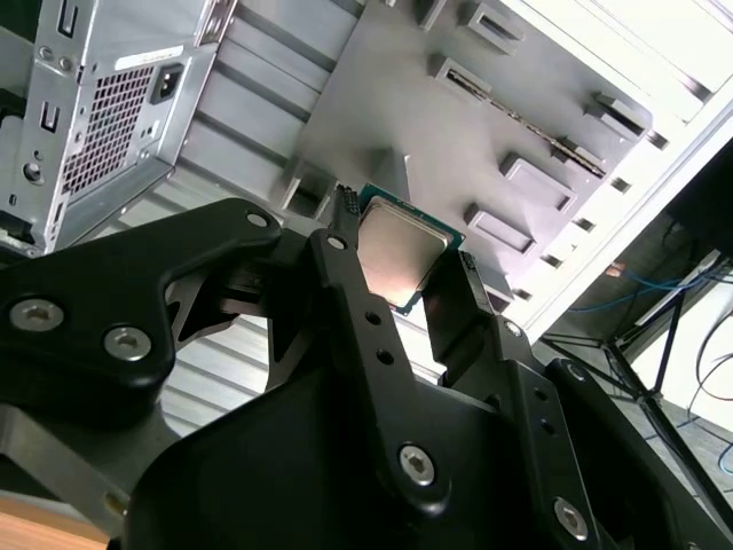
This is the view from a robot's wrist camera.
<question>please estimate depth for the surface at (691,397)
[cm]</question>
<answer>145.3 cm from the camera.</answer>
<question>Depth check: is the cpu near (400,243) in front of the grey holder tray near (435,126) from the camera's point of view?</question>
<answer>Yes</answer>
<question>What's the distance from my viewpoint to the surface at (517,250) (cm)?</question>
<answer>The surface at (517,250) sits about 36.6 cm away.</answer>
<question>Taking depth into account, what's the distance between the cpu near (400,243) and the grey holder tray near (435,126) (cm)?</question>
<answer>I'd say 21.0 cm.</answer>
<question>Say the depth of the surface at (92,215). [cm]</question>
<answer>Depth: 25.1 cm.</answer>
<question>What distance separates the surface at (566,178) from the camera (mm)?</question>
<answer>346 mm, roughly.</answer>
